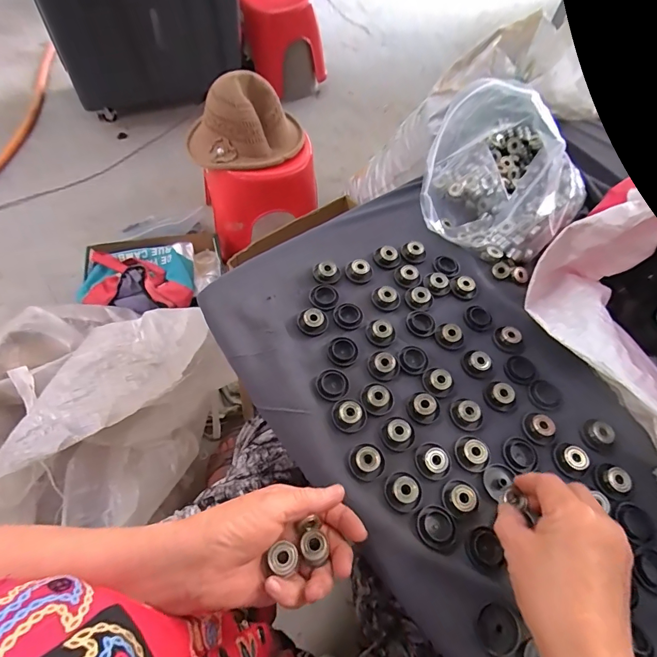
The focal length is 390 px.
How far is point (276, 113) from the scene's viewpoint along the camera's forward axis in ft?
3.076

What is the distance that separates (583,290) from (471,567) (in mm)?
308

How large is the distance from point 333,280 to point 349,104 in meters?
1.374

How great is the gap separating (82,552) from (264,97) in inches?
36.32

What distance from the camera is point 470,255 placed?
0.516 metres

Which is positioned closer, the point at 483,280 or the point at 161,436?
the point at 483,280

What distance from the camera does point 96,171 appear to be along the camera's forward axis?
48.47 inches

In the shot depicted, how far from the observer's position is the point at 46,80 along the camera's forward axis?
1.399 m

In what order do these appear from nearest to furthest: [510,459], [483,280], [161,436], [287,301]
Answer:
[510,459]
[287,301]
[483,280]
[161,436]

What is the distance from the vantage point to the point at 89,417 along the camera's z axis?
0.455m

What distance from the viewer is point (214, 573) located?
0.262m

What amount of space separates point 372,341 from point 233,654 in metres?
0.293

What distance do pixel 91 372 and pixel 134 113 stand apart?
4.105 ft

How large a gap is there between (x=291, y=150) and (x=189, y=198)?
0.468 m

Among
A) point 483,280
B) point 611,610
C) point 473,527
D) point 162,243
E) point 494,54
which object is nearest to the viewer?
point 611,610

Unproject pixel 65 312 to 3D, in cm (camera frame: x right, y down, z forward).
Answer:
(-45.1, -2.8, 67.5)

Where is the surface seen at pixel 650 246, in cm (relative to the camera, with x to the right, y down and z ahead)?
(31.0, -7.9, 37.9)

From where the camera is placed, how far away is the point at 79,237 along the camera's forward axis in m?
1.119

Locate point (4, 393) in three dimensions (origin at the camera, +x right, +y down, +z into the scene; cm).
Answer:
(-44.8, 9.0, 54.5)

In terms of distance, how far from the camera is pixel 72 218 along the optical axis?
1134 mm

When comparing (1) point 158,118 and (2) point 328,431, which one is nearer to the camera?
(2) point 328,431

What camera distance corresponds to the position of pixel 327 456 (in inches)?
14.17

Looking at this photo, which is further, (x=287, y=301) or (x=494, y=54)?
(x=494, y=54)
